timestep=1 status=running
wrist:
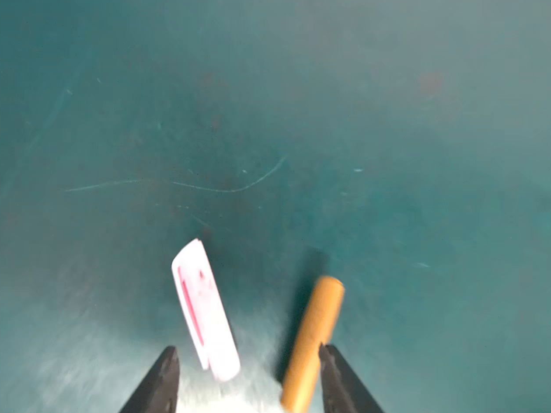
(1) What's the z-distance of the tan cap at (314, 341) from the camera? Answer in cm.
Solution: 13.9cm
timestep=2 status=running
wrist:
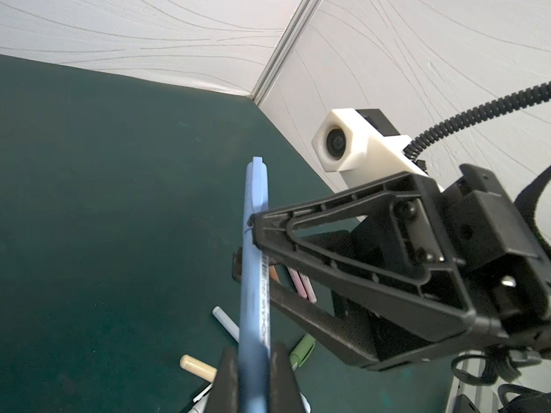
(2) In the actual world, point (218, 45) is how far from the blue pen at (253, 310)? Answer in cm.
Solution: 68.1cm
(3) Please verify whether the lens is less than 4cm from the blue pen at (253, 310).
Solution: nope
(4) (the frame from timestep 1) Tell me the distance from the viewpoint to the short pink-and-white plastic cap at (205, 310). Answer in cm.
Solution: 13.3cm
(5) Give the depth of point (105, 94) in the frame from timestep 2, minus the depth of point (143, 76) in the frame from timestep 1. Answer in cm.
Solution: 32.3cm
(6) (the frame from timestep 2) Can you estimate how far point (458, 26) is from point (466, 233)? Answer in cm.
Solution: 63.2cm
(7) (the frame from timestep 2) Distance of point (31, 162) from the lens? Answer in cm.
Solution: 31.1cm
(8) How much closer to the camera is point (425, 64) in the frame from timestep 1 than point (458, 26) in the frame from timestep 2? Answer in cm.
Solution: 40.7cm
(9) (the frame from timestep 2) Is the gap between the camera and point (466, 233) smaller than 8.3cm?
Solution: nope
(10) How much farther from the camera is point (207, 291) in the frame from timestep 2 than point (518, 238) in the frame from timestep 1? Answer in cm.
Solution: 15.0cm
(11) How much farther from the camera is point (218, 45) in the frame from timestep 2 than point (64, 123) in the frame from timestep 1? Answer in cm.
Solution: 52.1cm
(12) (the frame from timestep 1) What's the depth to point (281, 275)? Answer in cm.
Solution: 15.4cm
